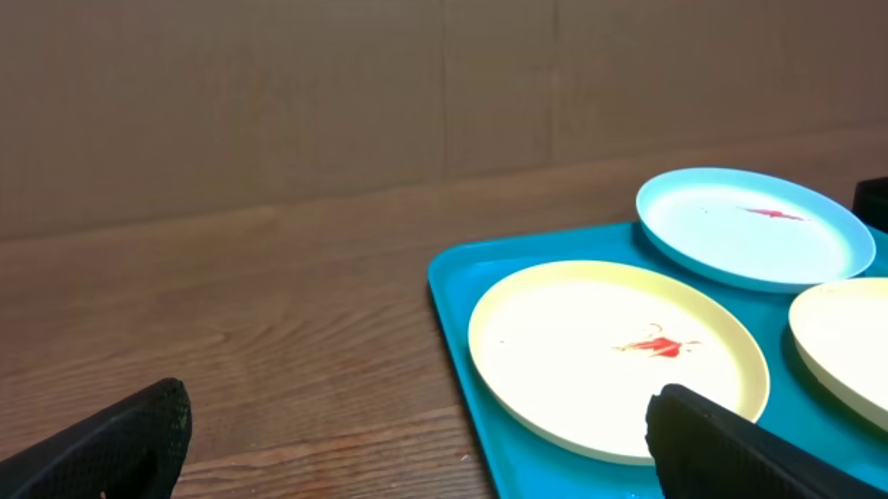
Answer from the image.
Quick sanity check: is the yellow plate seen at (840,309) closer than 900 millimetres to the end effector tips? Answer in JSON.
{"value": true}
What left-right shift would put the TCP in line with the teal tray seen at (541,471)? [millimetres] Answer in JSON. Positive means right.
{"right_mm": 67}
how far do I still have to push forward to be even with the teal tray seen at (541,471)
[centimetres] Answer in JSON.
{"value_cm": 10.7}
